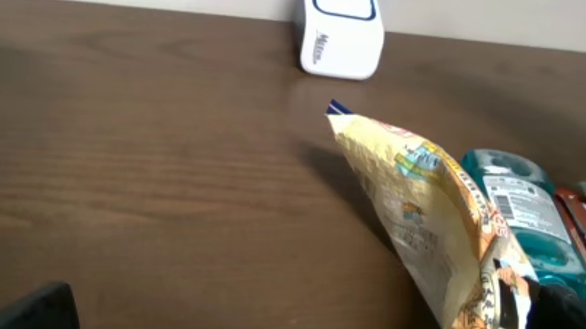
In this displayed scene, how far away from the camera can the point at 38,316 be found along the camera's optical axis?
0.09 metres

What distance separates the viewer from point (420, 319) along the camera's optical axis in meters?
0.29

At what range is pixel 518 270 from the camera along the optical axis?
0.21 metres

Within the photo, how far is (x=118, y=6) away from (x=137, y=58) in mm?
126

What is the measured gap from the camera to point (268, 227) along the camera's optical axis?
330mm

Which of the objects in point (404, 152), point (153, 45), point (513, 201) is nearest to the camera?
point (404, 152)

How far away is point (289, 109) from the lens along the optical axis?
45.3 cm

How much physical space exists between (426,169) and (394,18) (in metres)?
0.44

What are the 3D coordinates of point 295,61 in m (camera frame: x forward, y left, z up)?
(0.532, -0.003, 0.117)

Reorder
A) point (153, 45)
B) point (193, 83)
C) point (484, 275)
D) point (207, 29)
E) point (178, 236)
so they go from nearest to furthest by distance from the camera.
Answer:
point (484, 275) < point (178, 236) < point (193, 83) < point (153, 45) < point (207, 29)

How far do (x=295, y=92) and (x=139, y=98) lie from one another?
0.498 ft

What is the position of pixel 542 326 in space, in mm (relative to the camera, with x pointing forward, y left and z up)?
(90, -47, -31)

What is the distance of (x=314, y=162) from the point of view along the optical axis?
1.302ft

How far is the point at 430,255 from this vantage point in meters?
0.28

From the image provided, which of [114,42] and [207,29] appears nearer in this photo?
[114,42]

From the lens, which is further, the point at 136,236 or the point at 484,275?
the point at 136,236

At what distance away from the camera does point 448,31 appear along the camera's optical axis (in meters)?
0.69

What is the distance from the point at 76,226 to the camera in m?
0.30

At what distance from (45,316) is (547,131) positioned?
0.55 metres

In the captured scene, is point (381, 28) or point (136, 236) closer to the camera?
point (136, 236)

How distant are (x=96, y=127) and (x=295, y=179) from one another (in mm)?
162

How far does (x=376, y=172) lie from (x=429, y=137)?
18.3 cm

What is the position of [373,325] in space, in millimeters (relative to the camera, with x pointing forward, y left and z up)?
(286, -48, -96)
